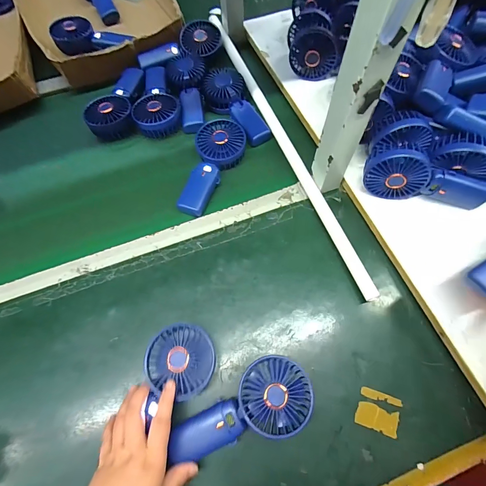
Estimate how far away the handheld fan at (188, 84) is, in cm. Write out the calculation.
Endpoints: (186, 53), (186, 133)
Actual span ≈ 16.1 cm
Span in pixels = 133 - 53 = 80 px
Focal length ≈ 300 px
Distance from the camera = focal length · actual span / span in pixels = 300 · 16.1 / 80 = 60.4 cm
